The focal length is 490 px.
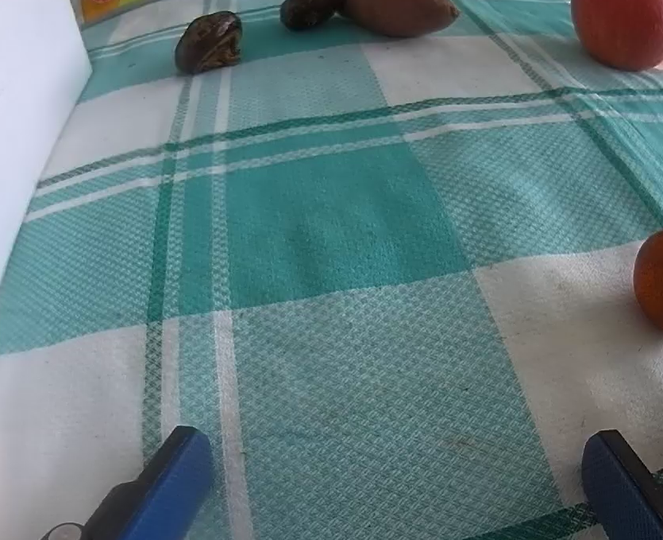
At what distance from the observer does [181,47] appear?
9.60 inches

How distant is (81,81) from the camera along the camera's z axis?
0.882ft

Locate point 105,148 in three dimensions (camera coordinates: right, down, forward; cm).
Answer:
(-11.2, -6.0, 21.7)

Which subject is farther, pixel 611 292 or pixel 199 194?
pixel 199 194

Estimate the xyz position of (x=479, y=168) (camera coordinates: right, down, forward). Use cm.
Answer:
(5.4, -3.9, 17.5)

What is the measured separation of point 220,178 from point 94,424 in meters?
0.10

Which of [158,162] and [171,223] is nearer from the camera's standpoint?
[171,223]

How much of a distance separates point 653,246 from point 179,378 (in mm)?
141

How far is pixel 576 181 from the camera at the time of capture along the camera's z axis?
0.17 meters

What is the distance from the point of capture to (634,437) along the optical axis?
10.4 centimetres

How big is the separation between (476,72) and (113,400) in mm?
217

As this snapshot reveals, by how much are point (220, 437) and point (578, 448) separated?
0.300ft

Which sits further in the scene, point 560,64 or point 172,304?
point 560,64

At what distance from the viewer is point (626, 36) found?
212mm

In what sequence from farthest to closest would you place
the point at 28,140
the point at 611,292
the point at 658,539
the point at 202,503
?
the point at 28,140, the point at 611,292, the point at 202,503, the point at 658,539

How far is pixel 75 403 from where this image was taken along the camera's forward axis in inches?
5.07

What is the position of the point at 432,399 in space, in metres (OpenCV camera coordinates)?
(0.025, 0.033, 0.120)

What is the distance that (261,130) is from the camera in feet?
0.68

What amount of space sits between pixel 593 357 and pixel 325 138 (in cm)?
13.3

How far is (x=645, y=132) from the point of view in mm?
190

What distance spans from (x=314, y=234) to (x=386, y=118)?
0.243ft

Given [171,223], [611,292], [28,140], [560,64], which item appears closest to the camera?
[611,292]

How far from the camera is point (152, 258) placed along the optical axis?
16.3 cm
